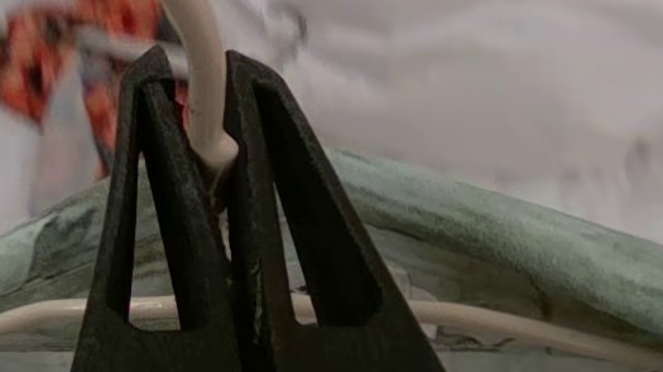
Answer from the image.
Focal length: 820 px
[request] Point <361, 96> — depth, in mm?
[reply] 923 mm
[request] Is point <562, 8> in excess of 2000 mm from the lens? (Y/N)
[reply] N
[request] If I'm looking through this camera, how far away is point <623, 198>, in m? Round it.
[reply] 0.98 m
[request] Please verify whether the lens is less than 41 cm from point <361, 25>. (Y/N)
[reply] N
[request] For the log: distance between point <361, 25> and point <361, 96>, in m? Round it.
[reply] 0.08 m
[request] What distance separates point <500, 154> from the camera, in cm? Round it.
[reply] 96 cm
